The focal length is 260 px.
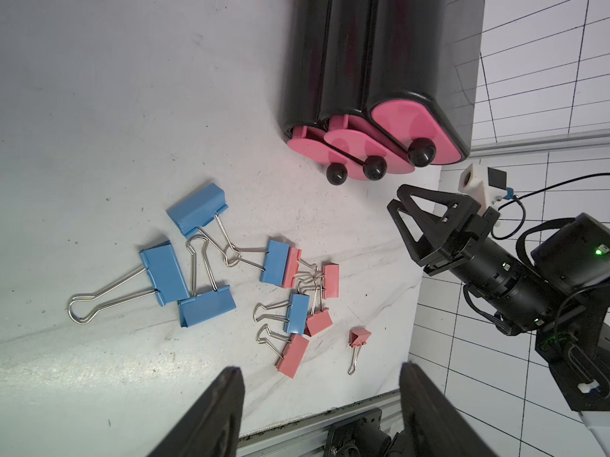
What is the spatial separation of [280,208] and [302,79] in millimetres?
147

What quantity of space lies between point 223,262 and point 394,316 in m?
0.502

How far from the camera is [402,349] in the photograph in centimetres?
69.0

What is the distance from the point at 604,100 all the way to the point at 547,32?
0.239 meters

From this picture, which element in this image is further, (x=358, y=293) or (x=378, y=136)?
(x=358, y=293)

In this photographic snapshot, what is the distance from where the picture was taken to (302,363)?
39.5 centimetres

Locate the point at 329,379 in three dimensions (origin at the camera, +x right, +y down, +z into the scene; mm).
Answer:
(45, 250, 452)

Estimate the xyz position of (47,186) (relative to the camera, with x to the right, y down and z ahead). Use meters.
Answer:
(-0.179, -0.028, 0.184)

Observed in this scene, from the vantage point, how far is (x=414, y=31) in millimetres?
216

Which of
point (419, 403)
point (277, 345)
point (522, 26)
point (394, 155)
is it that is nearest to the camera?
point (419, 403)

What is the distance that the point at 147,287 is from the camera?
23.4 cm

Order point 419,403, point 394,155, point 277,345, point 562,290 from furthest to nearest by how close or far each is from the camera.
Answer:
1. point 277,345
2. point 394,155
3. point 562,290
4. point 419,403

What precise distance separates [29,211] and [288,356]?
0.979 ft

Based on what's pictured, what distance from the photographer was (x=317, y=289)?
0.396 metres

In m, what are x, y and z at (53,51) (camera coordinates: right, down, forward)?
(-0.172, -0.113, 0.181)

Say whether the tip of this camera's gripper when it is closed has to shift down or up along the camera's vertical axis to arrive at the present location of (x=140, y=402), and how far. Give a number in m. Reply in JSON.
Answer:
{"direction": "down", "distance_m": 0.098}

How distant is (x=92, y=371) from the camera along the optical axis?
210 mm

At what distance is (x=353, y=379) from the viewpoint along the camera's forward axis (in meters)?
0.513

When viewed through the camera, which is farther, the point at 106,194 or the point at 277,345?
the point at 277,345

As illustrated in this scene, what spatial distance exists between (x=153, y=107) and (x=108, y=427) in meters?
0.258

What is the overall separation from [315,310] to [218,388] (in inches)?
13.09

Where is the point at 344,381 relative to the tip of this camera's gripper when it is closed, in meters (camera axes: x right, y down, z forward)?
(0.074, 0.224, 0.395)

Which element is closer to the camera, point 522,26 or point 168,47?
point 168,47

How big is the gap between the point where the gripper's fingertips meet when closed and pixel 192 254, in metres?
0.202

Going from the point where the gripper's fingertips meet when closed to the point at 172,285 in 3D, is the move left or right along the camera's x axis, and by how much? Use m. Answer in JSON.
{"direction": "left", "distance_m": 0.122}

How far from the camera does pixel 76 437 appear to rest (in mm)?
206

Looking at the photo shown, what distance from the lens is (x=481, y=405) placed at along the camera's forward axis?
0.639m
